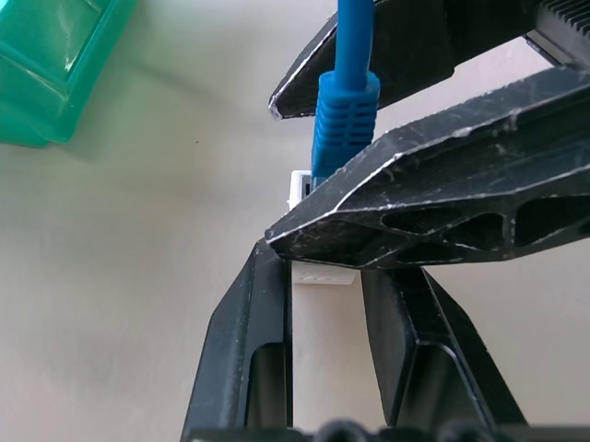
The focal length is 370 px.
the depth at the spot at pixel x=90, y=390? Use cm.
10 cm
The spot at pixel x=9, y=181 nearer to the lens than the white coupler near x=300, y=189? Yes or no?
no
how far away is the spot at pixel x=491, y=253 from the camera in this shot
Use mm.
61 mm
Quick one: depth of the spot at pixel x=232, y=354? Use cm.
6 cm
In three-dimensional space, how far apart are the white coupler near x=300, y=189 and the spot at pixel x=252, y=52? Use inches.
4 in
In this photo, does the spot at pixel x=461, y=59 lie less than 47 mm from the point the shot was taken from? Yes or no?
no
